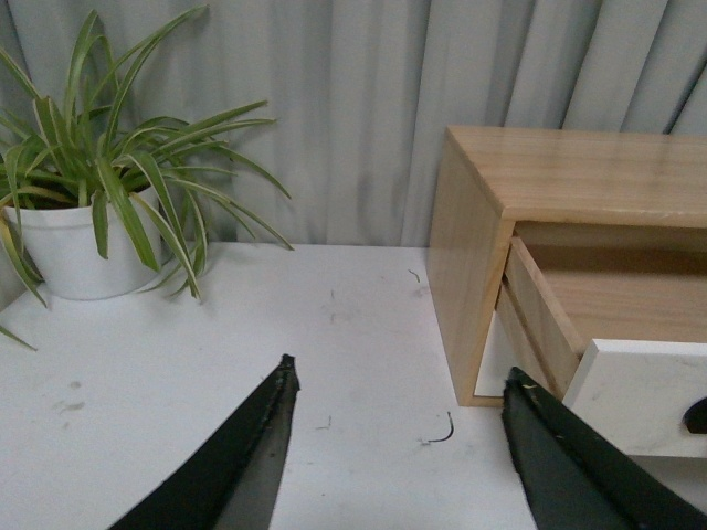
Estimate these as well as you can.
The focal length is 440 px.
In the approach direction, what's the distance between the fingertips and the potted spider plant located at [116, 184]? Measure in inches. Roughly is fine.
14
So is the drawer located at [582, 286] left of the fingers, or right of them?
right
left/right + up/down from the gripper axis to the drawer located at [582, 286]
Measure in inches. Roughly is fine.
right: 7; down: 5
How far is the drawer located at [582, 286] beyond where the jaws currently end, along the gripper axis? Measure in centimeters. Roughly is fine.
24
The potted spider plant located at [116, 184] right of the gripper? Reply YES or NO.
NO
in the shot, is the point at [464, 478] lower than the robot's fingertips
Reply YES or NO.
YES
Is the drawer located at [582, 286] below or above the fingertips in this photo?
above
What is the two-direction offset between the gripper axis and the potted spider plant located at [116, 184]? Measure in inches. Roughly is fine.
left: 10; down: 3
